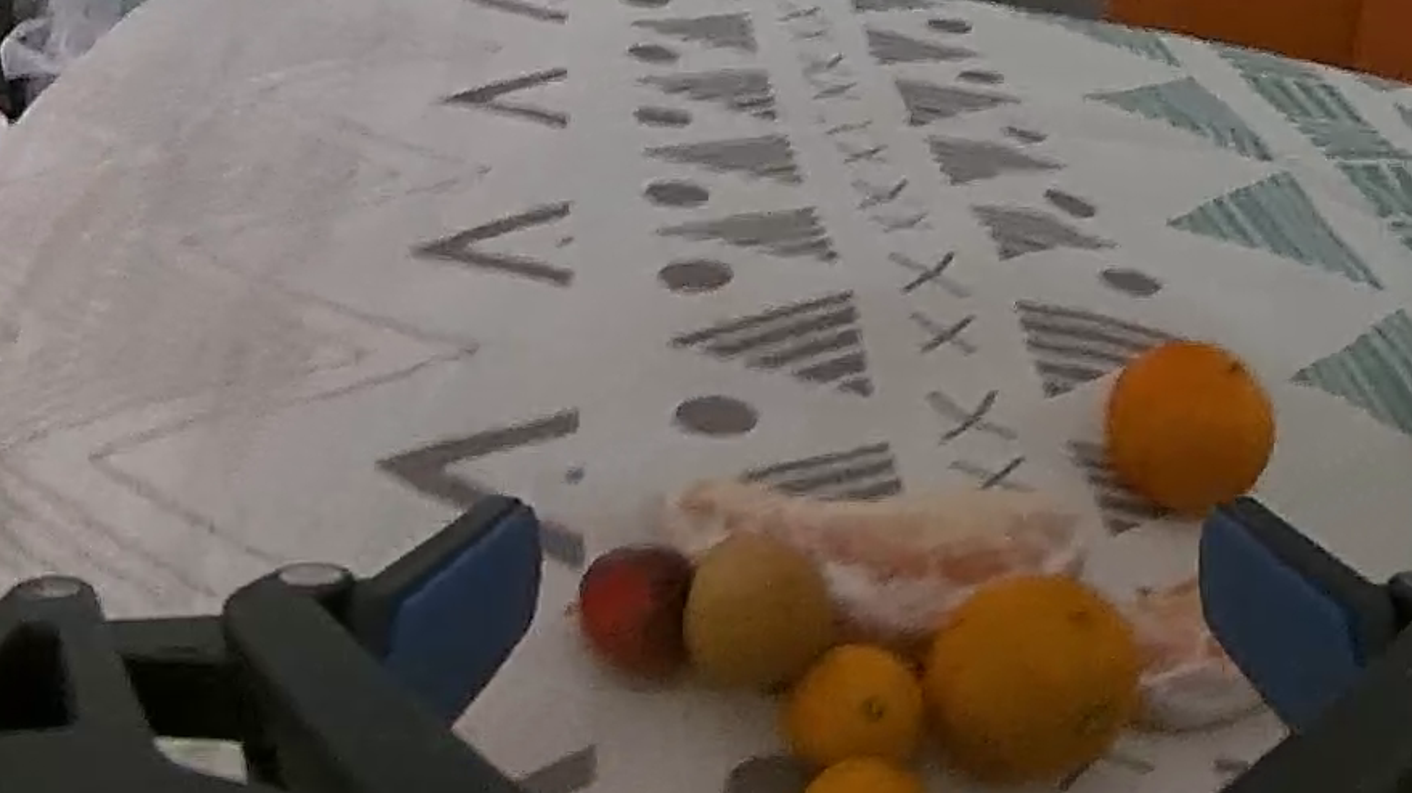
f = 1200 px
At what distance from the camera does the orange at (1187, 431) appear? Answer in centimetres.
27.0 cm

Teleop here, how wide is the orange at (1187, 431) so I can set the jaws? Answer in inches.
1.6 in

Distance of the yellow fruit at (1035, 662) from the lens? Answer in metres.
0.195 m

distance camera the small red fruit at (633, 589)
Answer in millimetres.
203 mm

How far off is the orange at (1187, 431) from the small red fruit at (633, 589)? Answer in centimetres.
13.4 cm

